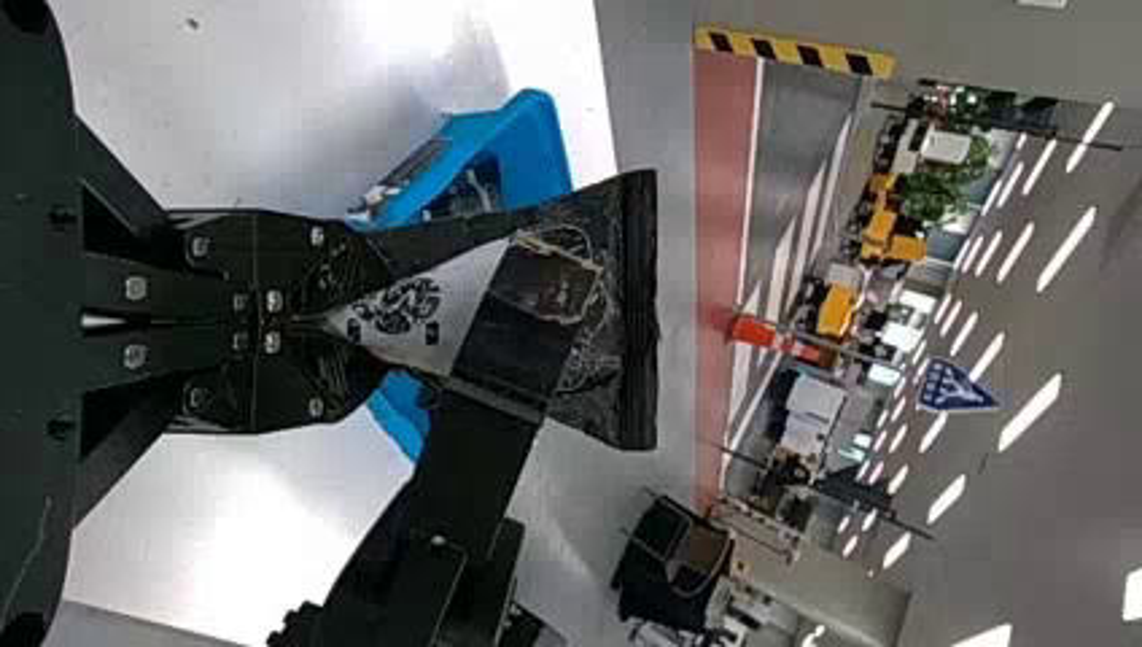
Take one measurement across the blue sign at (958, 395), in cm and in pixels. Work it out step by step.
Real size ≈ 31.0 cm
Edges: (958, 367), (958, 411)
Apparent size = 411 − 367 = 44 px
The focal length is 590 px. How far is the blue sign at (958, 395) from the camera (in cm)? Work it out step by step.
Depth = focal length × real size ÷ apparent size = 590 × 31.0 ÷ 44 = 415.7 cm
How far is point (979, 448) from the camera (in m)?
5.72
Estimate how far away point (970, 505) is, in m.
5.47
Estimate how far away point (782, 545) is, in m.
6.88
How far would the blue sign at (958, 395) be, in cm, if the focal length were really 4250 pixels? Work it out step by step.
Depth = focal length × real size ÷ apparent size = 4250 × 31.0 ÷ 44 = 2994.3 cm
